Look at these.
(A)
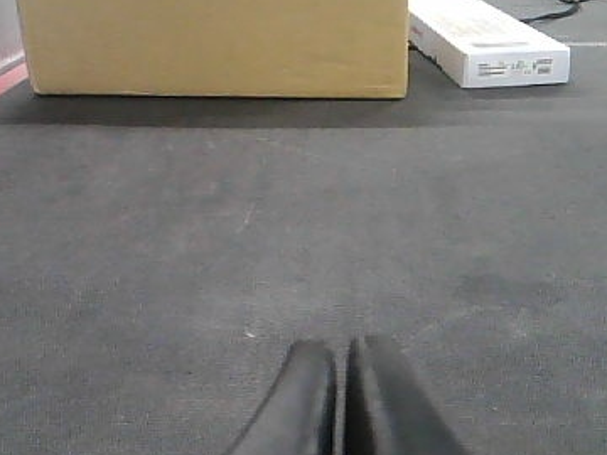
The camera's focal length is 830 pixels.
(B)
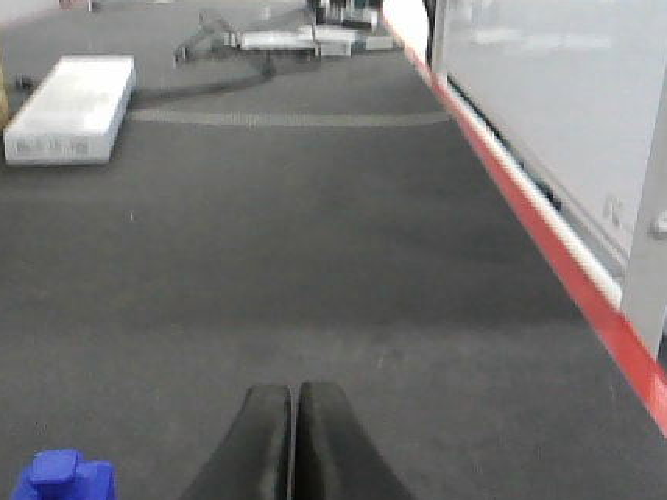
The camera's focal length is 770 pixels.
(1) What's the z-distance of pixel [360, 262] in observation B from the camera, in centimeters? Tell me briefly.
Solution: Looks like 76.6cm.
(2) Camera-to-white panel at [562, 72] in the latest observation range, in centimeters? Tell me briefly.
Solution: Somewhere near 91.3cm.
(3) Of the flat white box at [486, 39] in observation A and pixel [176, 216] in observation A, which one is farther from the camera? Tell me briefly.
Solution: Farther: the flat white box at [486, 39] in observation A
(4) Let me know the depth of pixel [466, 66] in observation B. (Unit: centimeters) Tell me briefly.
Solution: Roughly 144.7cm from the viewpoint.
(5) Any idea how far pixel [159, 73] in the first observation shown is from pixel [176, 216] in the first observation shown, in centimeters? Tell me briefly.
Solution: roughly 37.0cm
